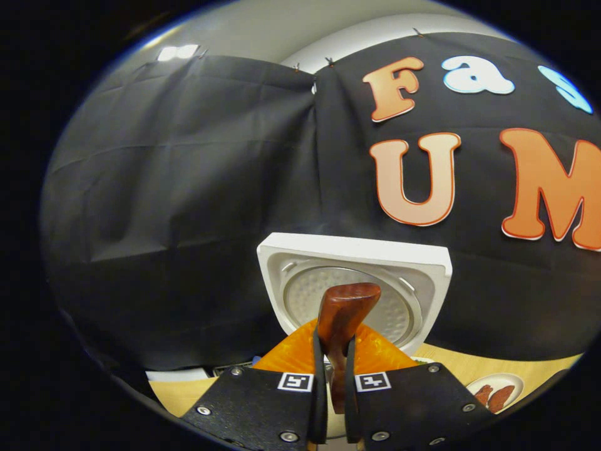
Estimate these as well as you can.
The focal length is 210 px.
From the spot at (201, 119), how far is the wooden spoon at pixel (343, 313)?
Roughly 85.2 centimeters.
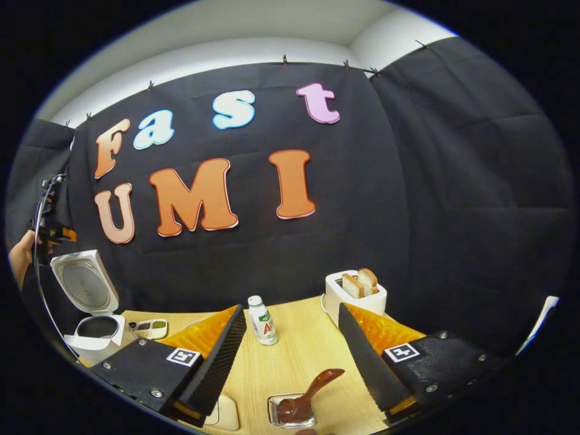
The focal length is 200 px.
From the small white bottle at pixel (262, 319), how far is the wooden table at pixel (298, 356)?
Roughly 15.6 centimeters.
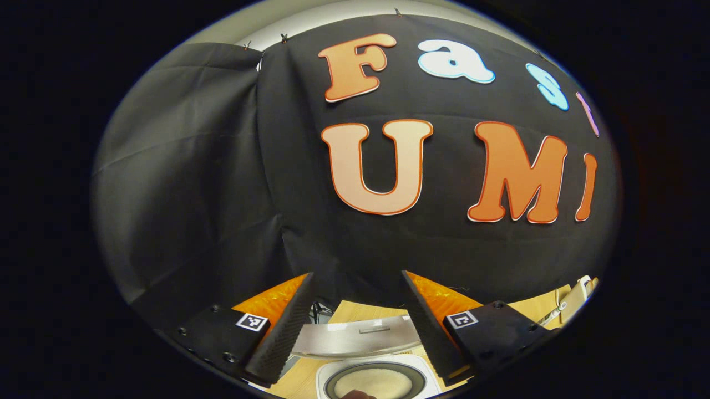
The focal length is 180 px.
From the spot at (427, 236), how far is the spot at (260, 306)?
Roughly 49.5 centimeters.
